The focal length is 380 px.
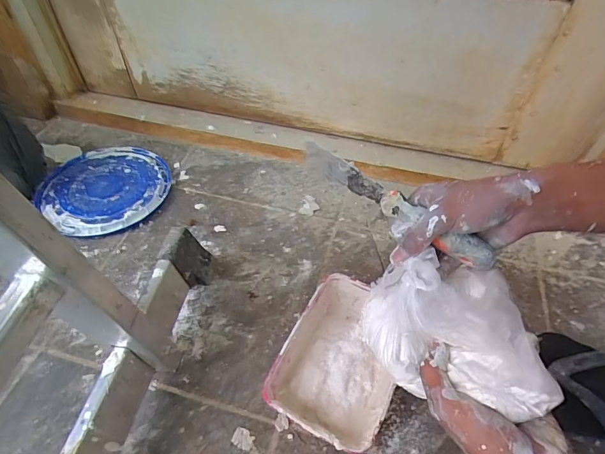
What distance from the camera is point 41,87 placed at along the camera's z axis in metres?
0.702

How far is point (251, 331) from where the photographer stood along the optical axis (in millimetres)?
467

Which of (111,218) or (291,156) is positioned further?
(291,156)

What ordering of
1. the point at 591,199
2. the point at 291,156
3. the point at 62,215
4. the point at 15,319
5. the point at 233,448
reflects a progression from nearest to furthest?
the point at 15,319
the point at 591,199
the point at 233,448
the point at 62,215
the point at 291,156

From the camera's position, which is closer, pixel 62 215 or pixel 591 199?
pixel 591 199

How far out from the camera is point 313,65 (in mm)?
594

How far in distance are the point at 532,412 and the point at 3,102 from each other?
90.4 cm

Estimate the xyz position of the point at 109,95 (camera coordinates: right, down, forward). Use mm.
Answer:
(-381, -259, 740)

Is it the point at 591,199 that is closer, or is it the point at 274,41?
the point at 591,199

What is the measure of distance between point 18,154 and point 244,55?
1.196 feet

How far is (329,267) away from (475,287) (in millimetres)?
228

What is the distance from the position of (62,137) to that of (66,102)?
71 mm

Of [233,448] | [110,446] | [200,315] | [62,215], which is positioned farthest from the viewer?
[62,215]

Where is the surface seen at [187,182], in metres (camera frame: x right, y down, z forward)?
(-0.196, -0.077, 0.643)

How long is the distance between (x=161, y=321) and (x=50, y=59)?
57.6 cm

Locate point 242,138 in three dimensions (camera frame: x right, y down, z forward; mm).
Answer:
(-109, -160, 680)

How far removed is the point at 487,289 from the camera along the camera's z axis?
32.9cm

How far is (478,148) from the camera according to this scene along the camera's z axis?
62.4 cm

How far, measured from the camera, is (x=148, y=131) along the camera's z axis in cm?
71.4

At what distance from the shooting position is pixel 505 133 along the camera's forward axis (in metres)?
0.591

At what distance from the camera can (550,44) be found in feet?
1.585

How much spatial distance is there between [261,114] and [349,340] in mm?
437

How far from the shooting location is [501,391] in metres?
0.281
